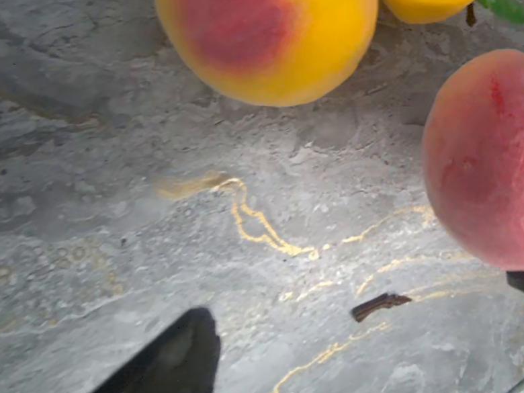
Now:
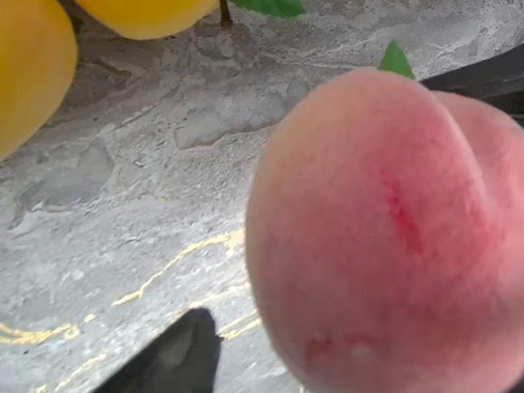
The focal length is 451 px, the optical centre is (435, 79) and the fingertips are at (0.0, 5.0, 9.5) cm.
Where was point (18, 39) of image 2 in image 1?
[361, 7]
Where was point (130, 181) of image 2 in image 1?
[367, 141]
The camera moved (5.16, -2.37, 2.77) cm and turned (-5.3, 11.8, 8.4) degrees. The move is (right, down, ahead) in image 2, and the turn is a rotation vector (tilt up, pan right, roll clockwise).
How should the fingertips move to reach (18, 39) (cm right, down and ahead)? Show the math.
Same point in image 1: (361, 7)
Lens distortion: small
Without the rotation = (361, 7) rotated by (5.3, -11.8, -8.4) degrees = (245, -23)
Shift in x = 245 - 18 = 227 px
Pixels from centre = 245 - 435 = -190 px
Depth = (focal length * move right - pixels from centre * move ahead) / shift = (451 * 5.16 - (-190) * 2.77) / 227 = (2327.16 - (-526.3)) / 227 = 2853.46 / 227 = 12.6 cm
Right of the camera = (x - centre x) * depth / focal length = (18 - 435) * 12.6 / 451 = -11.7 cm
Down from the camera = (y - centre y) * depth / focal length = (39 - 79) * 12.6 / 451 = -1.1 cm
Offset = (right, down, depth) - fingertips = (-11.7, -1.1, 12.6) - (0.0, 5.0, 9.5) = (-11.7, -6.1, 3.1) cm
Between the fingers? no
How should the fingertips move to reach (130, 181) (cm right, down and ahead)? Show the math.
Same point in image 1: (367, 141)
Lens distortion: small
Without the rotation = (367, 141) rotated by (5.3, -11.8, -8.4) degrees = (276, 118)
Shift in x = 276 - 130 = 146 px
Pixels from centre = 276 - 435 = -159 px
Depth = (focal length * move right - pixels from centre * move ahead) / shift = (451 * 5.16 - (-159) * 2.77) / 146 = (2327.16 - (-440.43)) / 146 = 2767.59 / 146 = 19.0 cm
Right of the camera ~ -12.8 cm
Down from the camera ~ 4.1 cm
Offset = (right, down, depth) - fingertips = (-12.8, 4.1, 19.0) - (0.0, 5.0, 9.5) = (-12.8, -0.9, 9.5) cm
Between the fingers? no
